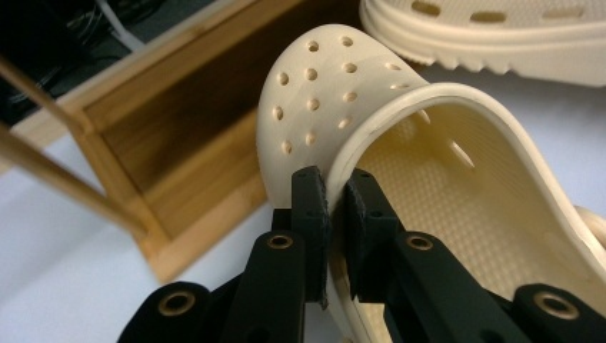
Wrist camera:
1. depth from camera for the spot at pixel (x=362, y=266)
77 mm
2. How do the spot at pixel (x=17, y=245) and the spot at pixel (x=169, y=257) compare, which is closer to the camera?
the spot at pixel (x=169, y=257)
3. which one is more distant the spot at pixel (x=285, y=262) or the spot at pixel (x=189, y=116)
the spot at pixel (x=189, y=116)
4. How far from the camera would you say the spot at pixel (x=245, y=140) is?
258 mm
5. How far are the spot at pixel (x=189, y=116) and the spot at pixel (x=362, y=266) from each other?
246 mm
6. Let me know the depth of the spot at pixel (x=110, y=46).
1631 mm
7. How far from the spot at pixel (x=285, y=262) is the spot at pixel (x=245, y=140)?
205 mm
